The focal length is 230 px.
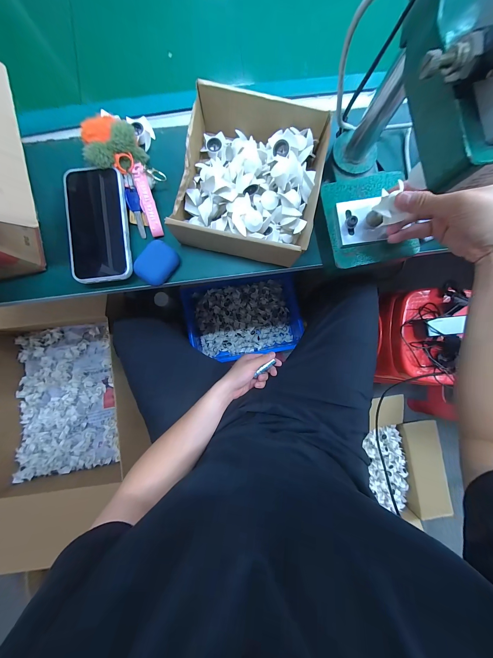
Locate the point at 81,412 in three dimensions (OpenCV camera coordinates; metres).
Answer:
(-0.580, 0.293, 0.797)

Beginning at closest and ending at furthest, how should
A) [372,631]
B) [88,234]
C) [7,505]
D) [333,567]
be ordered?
[372,631] → [333,567] → [88,234] → [7,505]

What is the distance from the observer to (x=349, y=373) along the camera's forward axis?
489mm

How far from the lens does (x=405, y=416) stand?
101.8 cm

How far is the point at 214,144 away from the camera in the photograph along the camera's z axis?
352 mm

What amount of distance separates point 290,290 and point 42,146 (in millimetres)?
874

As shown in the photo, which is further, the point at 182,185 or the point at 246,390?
the point at 246,390

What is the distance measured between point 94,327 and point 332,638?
92.8 centimetres

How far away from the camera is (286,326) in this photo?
106.4 cm

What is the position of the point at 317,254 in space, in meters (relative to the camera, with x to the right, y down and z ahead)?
(0.114, -0.120, 0.366)

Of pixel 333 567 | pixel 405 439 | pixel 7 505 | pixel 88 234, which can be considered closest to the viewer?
pixel 333 567

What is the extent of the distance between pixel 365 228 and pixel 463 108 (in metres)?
0.174

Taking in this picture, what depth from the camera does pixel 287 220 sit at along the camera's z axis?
0.320 meters

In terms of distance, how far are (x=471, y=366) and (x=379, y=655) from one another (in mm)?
301

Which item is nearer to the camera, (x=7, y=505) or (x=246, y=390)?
(x=246, y=390)

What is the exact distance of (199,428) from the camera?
0.434m

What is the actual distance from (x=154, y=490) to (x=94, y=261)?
1.243 ft

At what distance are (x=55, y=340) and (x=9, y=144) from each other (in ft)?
2.458

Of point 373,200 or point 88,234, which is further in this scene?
point 88,234

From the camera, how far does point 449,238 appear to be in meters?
0.279

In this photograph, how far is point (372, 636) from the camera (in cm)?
15.6

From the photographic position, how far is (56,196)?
33.4 cm

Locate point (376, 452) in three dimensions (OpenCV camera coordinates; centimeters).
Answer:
(55.2, 52.7, 96.3)
